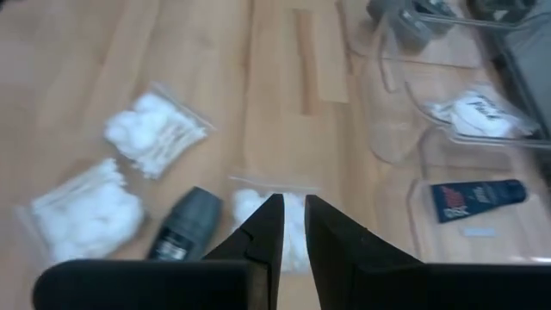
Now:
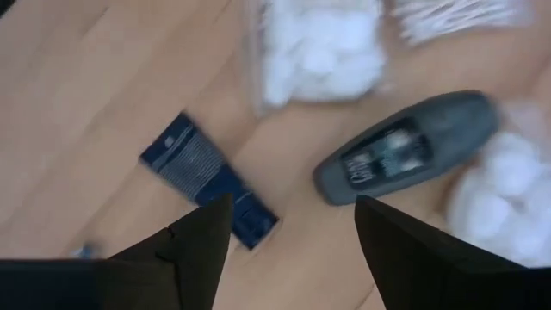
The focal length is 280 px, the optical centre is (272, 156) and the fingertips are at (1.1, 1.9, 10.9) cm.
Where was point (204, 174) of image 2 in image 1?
out of view
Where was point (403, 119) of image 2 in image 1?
[164, 230]
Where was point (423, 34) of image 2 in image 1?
[157, 170]
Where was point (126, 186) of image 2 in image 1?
out of view
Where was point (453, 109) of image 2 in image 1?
[187, 207]
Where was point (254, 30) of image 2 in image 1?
[39, 238]
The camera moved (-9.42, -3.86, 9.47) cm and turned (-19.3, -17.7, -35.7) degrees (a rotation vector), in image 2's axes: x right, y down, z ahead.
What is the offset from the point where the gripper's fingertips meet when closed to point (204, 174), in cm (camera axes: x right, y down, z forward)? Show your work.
Same point in image 1: out of view, so can't triangulate
Depth ≈ 18.0 cm
Right of the camera = (x − centre x) × depth / focal length = (204 − 272) × 18.0 / 280 = -4.4 cm
Down from the camera = (y − centre y) × depth / focal length = (174 − 156) × 18.0 / 280 = 1.2 cm
Offset = (right, down, depth) − fingertips = (-4.4, 1.2, 18.0) − (1.1, 1.9, 10.9) = (-5.5, -0.7, 7.1) cm
Would closing now pinch that exact spot? no
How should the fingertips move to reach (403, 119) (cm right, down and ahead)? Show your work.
Same point in image 1: (164, 230)
Lens distortion: small
Corrected for the turn = (164, 230) rotated by (19.3, 17.7, 35.7) degrees = (258, 91)
Parallax in x = 258 − 403 = -145 px
Pixels from centre = 258 − 272 = -14 px
Depth = (focal length × move right − pixels from centre × move ahead) / parallax = (280 × (-9.42) − (-14) × 9.47) / (-145) = (-2637.6 − (-132.58)) / (-145) = -2505.02 / (-145) = 17.3 cm
Right of the camera = (x − centre x) × depth / focal length = (403 − 272) × 17.3 / 280 = 8.1 cm
Down from the camera = (y − centre y) × depth / focal length = (119 − 156) × 17.3 / 280 = -2.3 cm
Offset = (right, down, depth) − fingertips = (8.1, -2.3, 17.3) − (1.1, 1.9, 10.9) = (7.0, -4.2, 6.4) cm
Would closing now pinch that exact spot? no
